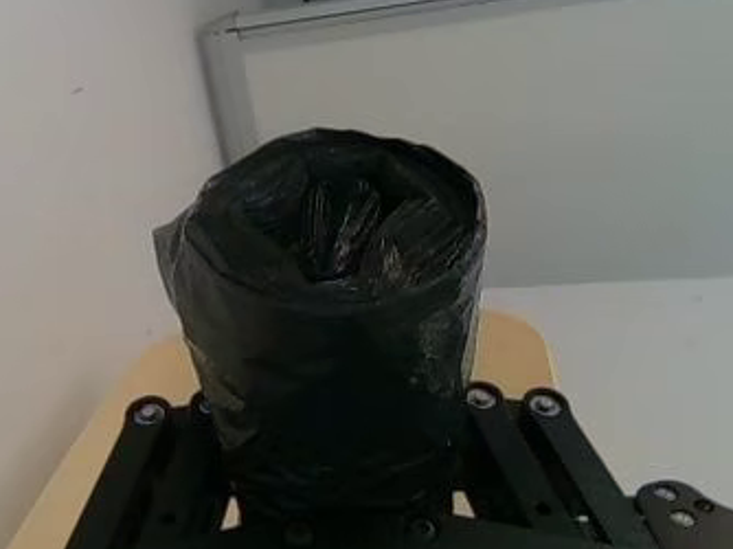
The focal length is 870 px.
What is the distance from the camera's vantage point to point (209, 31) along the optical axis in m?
0.72

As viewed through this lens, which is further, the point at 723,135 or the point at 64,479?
the point at 723,135

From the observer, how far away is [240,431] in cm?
13.6

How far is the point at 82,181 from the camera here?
51.7 centimetres

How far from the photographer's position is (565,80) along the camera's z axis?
72.4cm

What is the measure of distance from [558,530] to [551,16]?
0.63 metres

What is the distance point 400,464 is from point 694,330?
546 millimetres

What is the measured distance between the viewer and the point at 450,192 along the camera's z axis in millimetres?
137

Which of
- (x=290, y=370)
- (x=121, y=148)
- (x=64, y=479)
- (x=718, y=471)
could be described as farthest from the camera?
(x=121, y=148)

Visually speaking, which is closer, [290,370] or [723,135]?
[290,370]

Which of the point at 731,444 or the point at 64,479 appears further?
the point at 731,444

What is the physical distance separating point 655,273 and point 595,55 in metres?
0.20

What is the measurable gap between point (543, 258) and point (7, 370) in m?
0.49

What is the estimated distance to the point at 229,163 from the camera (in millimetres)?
766

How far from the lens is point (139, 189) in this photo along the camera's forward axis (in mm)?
598

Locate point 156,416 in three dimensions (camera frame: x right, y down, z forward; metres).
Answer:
(-0.038, 0.025, 0.154)

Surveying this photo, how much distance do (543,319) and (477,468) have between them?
522 mm

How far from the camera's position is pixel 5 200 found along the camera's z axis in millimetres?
438

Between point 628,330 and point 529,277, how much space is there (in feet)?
0.55

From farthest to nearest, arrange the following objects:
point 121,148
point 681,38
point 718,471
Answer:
point 681,38, point 121,148, point 718,471

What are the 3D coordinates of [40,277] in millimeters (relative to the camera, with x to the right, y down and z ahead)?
(-180, 2, 469)

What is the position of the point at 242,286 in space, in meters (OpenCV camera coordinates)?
(-0.017, 0.002, 0.117)

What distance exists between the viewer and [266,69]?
735 mm
